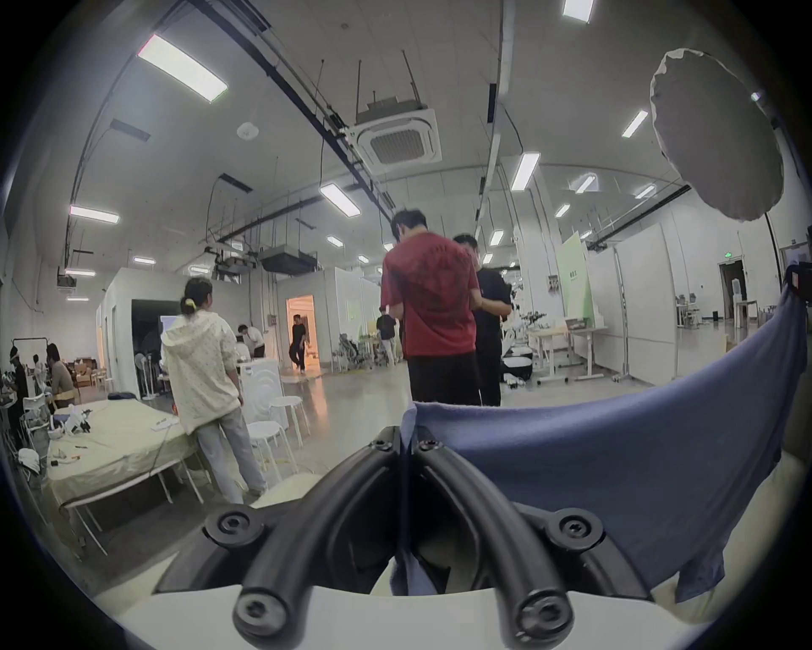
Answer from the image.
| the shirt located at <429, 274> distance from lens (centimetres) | 102.8 |
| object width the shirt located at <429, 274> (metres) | 0.413 |
